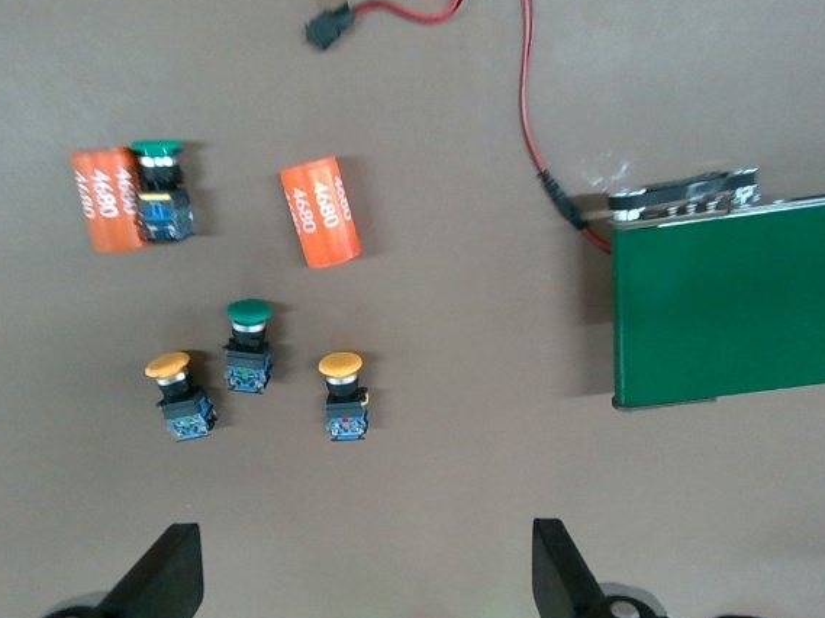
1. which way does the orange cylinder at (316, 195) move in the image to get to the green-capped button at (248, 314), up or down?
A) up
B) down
B
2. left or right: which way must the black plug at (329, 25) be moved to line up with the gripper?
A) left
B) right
B
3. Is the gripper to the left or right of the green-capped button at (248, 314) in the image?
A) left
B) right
B
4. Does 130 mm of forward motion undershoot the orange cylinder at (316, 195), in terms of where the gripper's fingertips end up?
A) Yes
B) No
A
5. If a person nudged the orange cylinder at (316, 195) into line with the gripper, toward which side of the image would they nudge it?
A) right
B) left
A
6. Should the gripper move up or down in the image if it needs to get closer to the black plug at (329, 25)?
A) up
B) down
A
